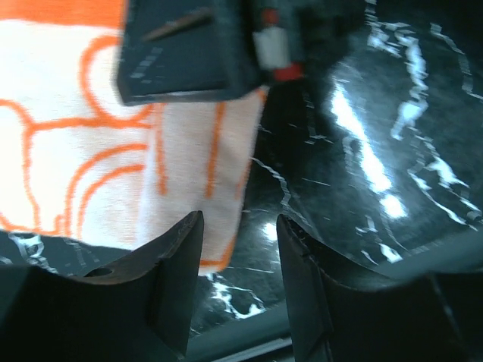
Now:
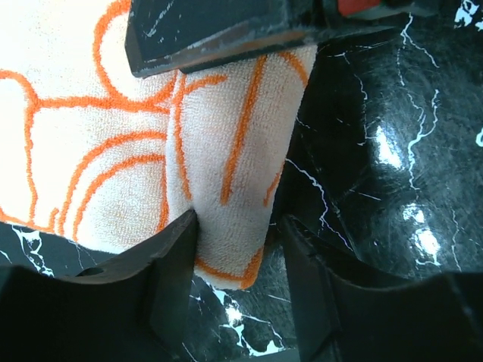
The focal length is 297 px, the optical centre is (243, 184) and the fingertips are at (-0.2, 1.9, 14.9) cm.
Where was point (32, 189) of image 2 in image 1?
[32, 201]
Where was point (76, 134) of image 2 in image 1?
[70, 151]
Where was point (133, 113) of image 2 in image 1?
[119, 129]
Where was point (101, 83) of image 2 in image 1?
[88, 105]
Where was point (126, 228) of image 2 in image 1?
[118, 228]
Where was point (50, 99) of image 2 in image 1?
[44, 123]
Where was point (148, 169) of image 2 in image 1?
[132, 178]
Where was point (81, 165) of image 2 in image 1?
[76, 176]
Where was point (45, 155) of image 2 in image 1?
[43, 170]
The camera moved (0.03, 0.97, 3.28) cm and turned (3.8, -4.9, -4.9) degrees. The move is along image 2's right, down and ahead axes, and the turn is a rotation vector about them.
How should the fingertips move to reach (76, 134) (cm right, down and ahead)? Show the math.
Match in image 1: (70, 151)
Lens distortion: small
With the camera's turn undone = (70, 151) rotated by (-3.8, 4.9, 4.9) degrees = (106, 159)
Disparity in x = 106 − 76 = 30 px
Pixels from centre = 106 − 243 = -137 px
Depth = (focal length × move right − pixels from centre × move ahead) / disparity = (297 × 0.03 − (-137) × 3.28) / 30 = (8.91 − (-449.36)) / 30 = 458.27 / 30 = 15.3 cm
Right of the camera = (x − centre x) × depth / focal length = (76 − 243) × 15.3 / 297 = -8.6 cm
Down from the camera = (y − centre y) × depth / focal length = (134 − 184) × 15.3 / 297 = -2.6 cm
Offset = (right, down, depth) − fingertips = (-8.6, -2.6, 15.3) − (-0.2, 1.9, 14.9) = (-8.4, -4.5, 0.4) cm
Between the fingers? no
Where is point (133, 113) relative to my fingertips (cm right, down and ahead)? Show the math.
Match in image 1: (119, 129)
Lens distortion: small
With the camera's turn undone = (119, 129) rotated by (-3.8, 4.9, 4.9) degrees = (153, 142)
Disparity in y = 142 − 113 = 29 px
Pixels from centre = 142 − 184 = -42 px
Depth = (focal length × move down − pixels from centre × move ahead) / disparity = (297 × 0.97 − (-42) × 3.28) / 29 = (288.09 − (-137.76)) / 29 = 425.85 / 29 = 14.7 cm
Right of the camera = (x − centre x) × depth / focal length = (133 − 243) × 14.7 / 297 = -5.4 cm
Down from the camera = (y − centre y) × depth / focal length = (113 − 184) × 14.7 / 297 = -3.5 cm
Offset = (right, down, depth) − fingertips = (-5.4, -3.5, 14.7) − (-0.2, 1.9, 14.9) = (-5.2, -5.4, -0.2) cm
Between the fingers? no
